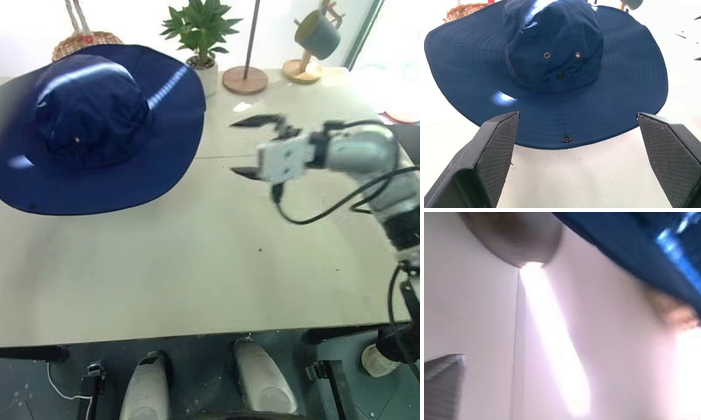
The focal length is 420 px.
How far from the camera would you say the surface at (449, 395) is (centimetres)?
9.0 cm.
Please report the distance between the lens and the surface at (450, 213). (Unit: centimetres)
29.1 cm.
If I'm looking through this camera, how far away is the surface at (465, 254) (centimetres)?
29.5 cm.
